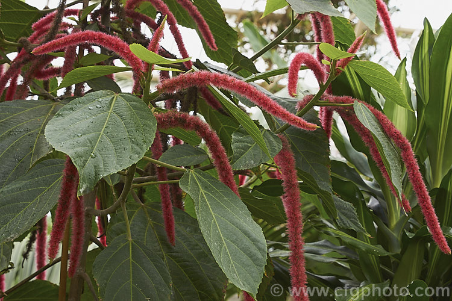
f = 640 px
Query: is point (367, 14) further away than 50 centimeters from cam
Reply YES or NO.
Result: YES.
Query: What's the depth of the green leaf at (227, 229) in this frame? Reply in plain English.
Result: The camera's distance to the green leaf at (227, 229) comes out to 81.4 centimeters.
Query: how much farther is the plant stem at (314, 99) compared to the drooping flower tassel at (235, 88)
Reply in plain English.
Result: The distance from the camera to the plant stem at (314, 99) minus the distance to the drooping flower tassel at (235, 88) comes out to 16.7 centimeters.
Query: Tell me: point (85, 103) or point (307, 173), which is nearer the camera? Reply in plain English.
Result: Of point (85, 103) and point (307, 173), nearest the camera position is point (85, 103).
Query: Would you say point (269, 190) sits under 300 centimeters away from the camera? Reply YES or NO.
Result: YES.
Query: Please estimate how far the drooping flower tassel at (235, 88) lies from the plant stem at (314, 99). Reply in plain English.
Result: The segment joining the drooping flower tassel at (235, 88) and the plant stem at (314, 99) has a length of 20.7 centimeters.
